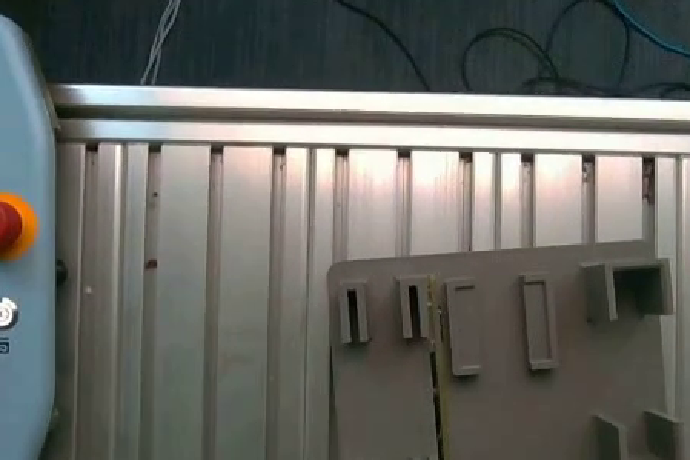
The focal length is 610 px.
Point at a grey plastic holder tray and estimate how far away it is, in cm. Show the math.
Location: (560, 425)
Edges: (337, 417), (664, 404)
Size in pixels = sqrt((664 - 337)^2 + (417 - 404)^2) = 327 px
Physical size: about 20.5 cm
Distance = focal length * physical size / size in pixels = 610 * 20.5 / 327 = 38.2 cm
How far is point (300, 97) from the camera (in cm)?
38.7
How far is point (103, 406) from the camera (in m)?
0.38
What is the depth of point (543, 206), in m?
0.39
